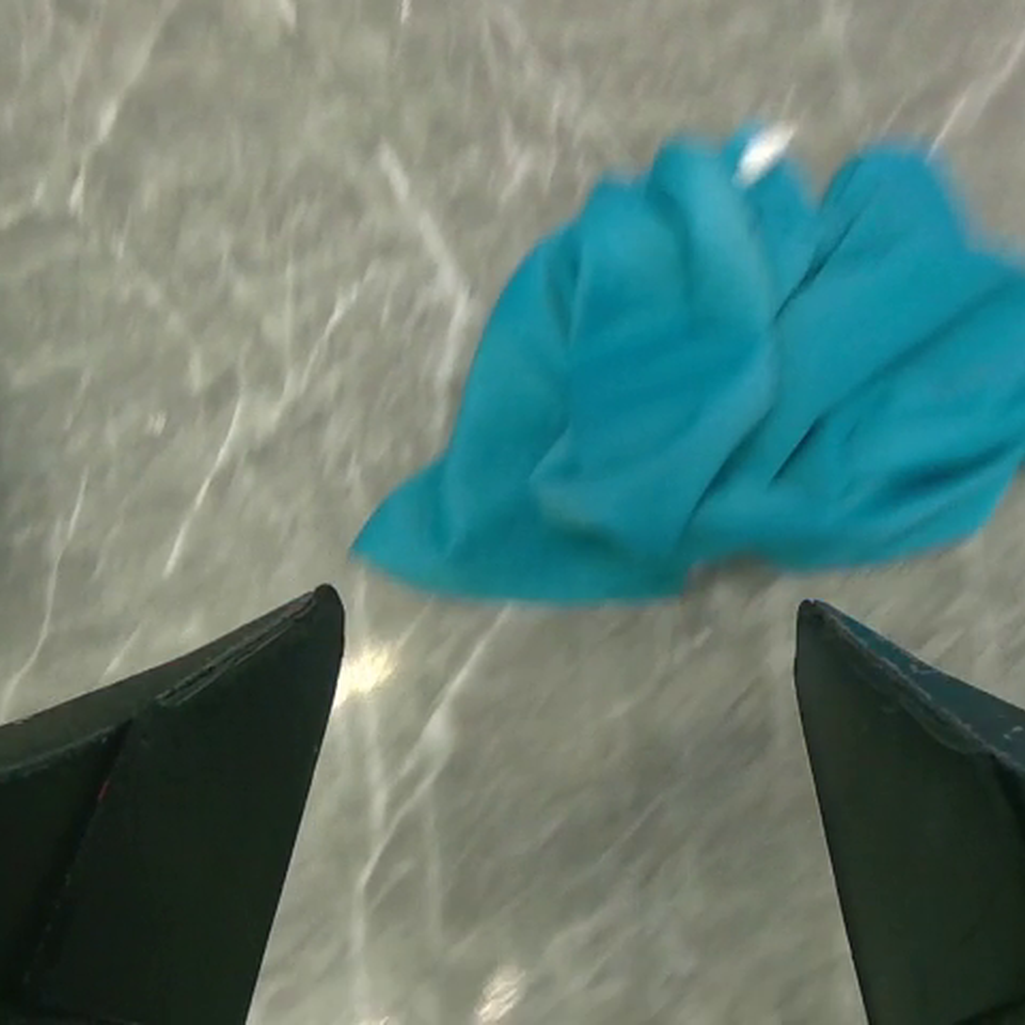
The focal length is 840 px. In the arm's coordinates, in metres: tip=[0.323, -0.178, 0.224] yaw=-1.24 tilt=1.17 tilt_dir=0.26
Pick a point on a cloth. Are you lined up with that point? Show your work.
Cloth: pixel (727, 368)
Where the gripper would land, going straight down: (506, 699)
Error right in the picture ≈ 0.070 m
Error up in the picture ≈ 0.114 m
Picture right, in the arm's axes = (cos(yaw), sin(yaw)) = (cos(-1.24), sin(-1.24)) = (0.325, -0.946)
Picture up, in the arm's axes = (-sin(yaw), cos(yaw)) = (0.946, 0.325)
Move = error right × picture right + error up × picture up = 0.070 × (0.325, -0.946) + 0.114 × (0.946, 0.325) = (0.131, -0.029) m
Target = tip + move = (0.323, -0.178) + (0.131, -0.029) = (0.454, -0.207) m
Length of the move = √(0.131² + (-0.029)²) = 0.134 m
Lined up (within 0.02 m)? 0.134 ≥ 0.02, so no
